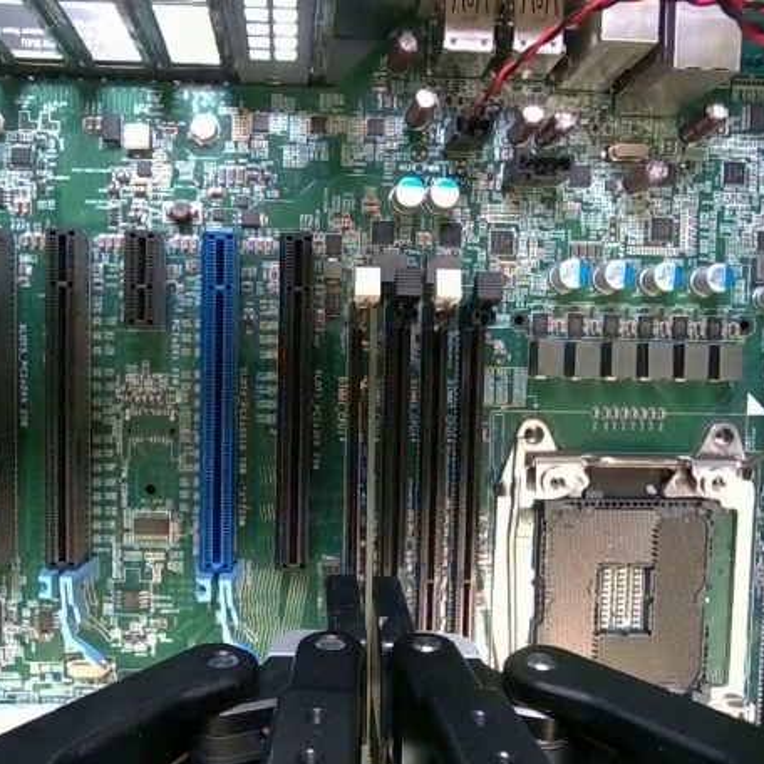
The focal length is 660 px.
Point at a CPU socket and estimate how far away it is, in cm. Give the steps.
Location: (624, 587)
Opposite edges: (486, 563), (751, 570)
Span in pixels = sqrt((751 - 486)^2 + (570 - 563)^2) = 265 px
Physical span ≈ 7.9 cm
Distance = focal length * physical span / span in pixels = 660 * 7.9 / 265 = 19.7 cm
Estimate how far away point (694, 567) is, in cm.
19.0
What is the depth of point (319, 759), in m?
0.076
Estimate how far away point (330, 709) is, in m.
0.088
